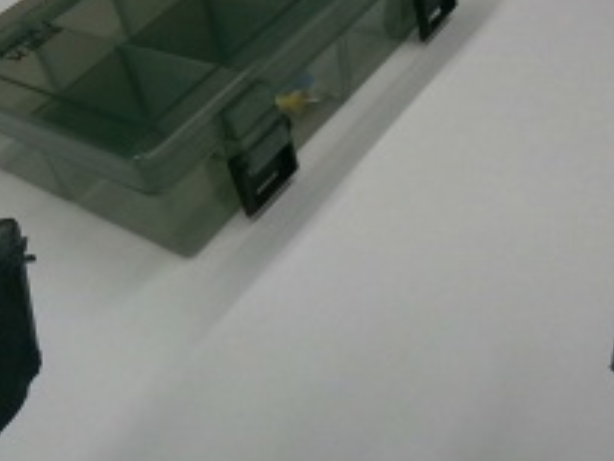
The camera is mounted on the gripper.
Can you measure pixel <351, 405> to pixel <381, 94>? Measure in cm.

~14.1 centimetres

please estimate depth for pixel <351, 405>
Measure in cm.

17.2 centimetres or so.

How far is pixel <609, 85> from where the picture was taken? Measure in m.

0.250 metres from the camera.

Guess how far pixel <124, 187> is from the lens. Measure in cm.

About 20.0 centimetres from the camera.

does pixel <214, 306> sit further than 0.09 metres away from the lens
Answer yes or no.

yes

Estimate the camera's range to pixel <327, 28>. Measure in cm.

About 23.1 centimetres.

